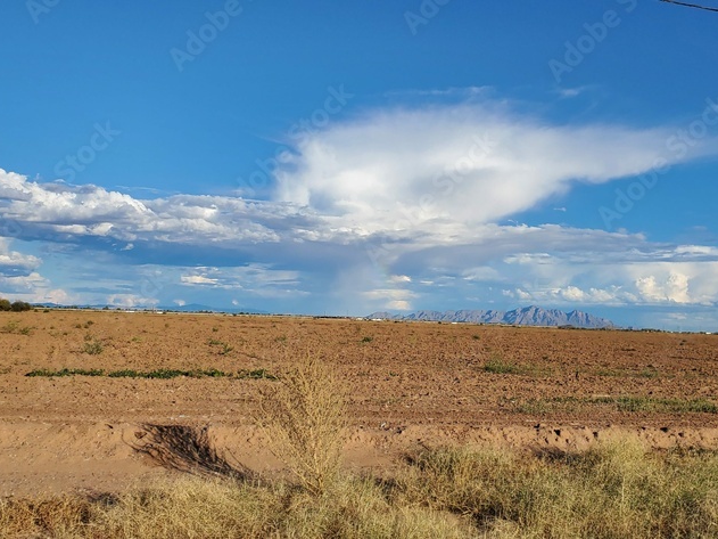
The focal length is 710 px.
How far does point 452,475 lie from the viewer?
33.7 ft

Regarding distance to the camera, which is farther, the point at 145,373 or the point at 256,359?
the point at 256,359

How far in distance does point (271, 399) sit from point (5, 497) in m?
3.48

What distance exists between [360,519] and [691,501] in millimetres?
4195

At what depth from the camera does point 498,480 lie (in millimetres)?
9845

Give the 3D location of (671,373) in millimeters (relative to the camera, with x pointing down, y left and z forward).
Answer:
(4218, -12720, 29035)

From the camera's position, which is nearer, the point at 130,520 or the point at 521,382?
the point at 130,520

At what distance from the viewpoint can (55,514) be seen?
8.09 meters

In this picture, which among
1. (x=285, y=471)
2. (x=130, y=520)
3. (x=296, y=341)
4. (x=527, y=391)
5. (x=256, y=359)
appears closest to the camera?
(x=130, y=520)

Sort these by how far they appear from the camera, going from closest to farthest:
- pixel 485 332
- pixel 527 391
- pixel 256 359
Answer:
pixel 527 391 → pixel 256 359 → pixel 485 332

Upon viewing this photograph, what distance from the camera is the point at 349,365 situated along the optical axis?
91.0 ft

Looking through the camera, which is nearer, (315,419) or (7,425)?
(315,419)

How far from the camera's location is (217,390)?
1864 centimetres

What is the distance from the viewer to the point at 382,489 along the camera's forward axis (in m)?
9.66

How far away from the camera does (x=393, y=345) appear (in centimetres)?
4258

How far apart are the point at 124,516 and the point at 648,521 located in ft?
19.3

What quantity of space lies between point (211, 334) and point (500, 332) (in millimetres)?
38787

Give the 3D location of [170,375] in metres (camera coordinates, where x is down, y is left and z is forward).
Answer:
(3.26, 5.81, 21.84)

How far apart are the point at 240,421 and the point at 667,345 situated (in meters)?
50.9

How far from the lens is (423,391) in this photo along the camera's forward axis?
19578 mm

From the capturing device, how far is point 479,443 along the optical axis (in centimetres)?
1236

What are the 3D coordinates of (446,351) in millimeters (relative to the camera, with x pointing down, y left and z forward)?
(4520, -4820, 39199)

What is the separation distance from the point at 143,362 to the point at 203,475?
1682cm
